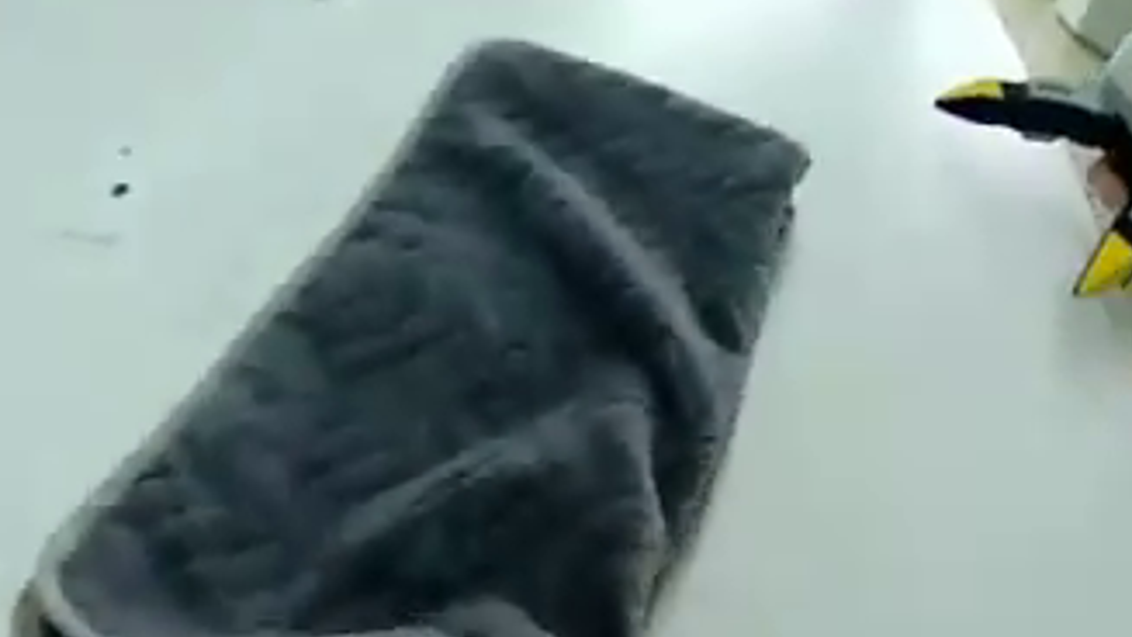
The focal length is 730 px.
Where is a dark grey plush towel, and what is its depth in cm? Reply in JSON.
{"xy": [430, 489], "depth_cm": 21.2}
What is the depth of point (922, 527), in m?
0.261
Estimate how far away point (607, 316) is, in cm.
25.6
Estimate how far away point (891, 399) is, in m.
0.297
